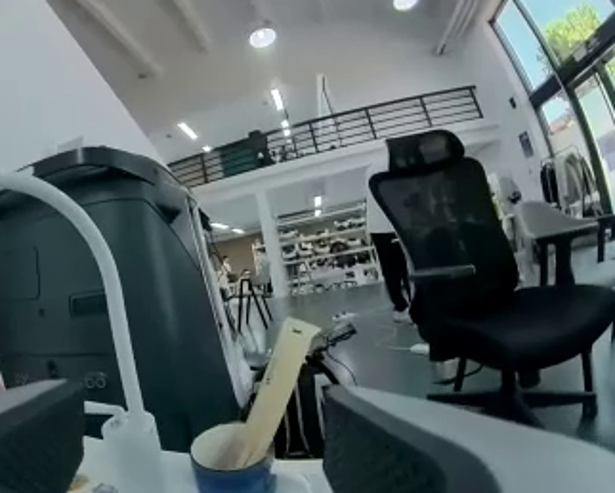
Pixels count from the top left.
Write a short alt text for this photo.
A tilted view from a gripper of a bright, high-ceilinged workspace with a black office chair and a cup holding a flat stick.
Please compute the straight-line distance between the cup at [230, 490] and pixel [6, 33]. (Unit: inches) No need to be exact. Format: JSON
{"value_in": 107}
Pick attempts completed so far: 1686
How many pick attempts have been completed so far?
1686 pick attempts
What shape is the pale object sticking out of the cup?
Long, flat and straight
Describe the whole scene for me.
This is a bright indoor workspace with a high white ceiling, large windows on the right and an upper level behind a dark railing. A black office chair stands on the right, a big dark machine-like unit is on the left, and a cup with a flat pale stick in it sits in front. Someone is partly hidden behind the chair, and shelves full of items are in the background.
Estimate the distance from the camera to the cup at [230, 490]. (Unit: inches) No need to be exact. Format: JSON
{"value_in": 8}
